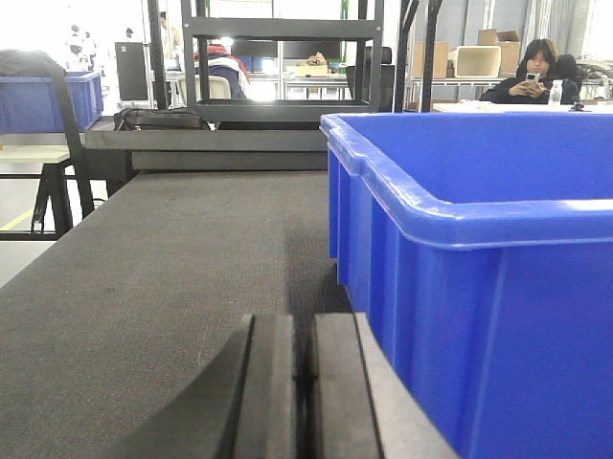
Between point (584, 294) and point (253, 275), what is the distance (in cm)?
35.4

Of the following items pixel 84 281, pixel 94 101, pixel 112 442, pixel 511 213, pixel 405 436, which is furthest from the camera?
pixel 94 101

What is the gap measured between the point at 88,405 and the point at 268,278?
22.5cm

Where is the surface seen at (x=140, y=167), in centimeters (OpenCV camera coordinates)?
(-34.1, -9.1, 104.3)

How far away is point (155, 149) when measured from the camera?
3.378 feet

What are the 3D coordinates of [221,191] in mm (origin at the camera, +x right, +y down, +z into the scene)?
(-138, -33, 887)

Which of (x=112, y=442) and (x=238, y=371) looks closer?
(x=238, y=371)

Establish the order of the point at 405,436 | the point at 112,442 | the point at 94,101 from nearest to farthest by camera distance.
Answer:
the point at 405,436
the point at 112,442
the point at 94,101

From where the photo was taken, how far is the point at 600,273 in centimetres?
22.2

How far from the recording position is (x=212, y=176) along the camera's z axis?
3.356 ft

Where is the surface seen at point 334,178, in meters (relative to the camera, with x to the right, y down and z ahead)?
(0.039, -0.031, 0.469)

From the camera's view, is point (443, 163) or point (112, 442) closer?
point (112, 442)

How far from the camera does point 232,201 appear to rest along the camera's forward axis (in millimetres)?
817

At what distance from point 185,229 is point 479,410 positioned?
52.0cm

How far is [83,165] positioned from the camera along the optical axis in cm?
109.6

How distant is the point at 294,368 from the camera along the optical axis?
0.084 m

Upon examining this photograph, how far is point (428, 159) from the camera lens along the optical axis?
0.551 m

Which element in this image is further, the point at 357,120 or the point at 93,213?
the point at 93,213

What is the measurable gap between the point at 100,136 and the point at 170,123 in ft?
0.582

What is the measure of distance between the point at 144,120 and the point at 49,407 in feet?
2.818

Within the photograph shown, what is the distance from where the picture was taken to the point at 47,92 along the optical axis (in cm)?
143.7

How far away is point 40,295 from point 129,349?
0.546ft

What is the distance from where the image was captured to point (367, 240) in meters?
0.330
